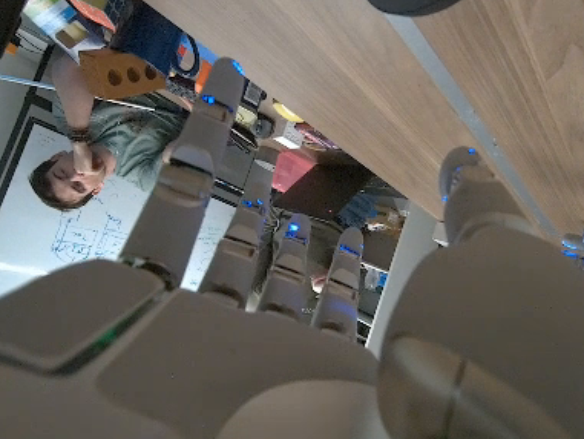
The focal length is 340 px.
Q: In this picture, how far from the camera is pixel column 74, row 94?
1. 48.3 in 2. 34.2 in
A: 1
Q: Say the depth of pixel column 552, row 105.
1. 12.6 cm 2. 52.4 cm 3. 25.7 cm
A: 3
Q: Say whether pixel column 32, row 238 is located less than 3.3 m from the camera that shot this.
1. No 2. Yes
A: 2
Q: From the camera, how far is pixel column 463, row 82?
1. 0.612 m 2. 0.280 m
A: 2
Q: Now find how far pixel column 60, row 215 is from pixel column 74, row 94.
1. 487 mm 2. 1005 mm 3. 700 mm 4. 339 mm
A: 3
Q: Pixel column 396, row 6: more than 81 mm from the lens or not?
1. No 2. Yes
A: 2
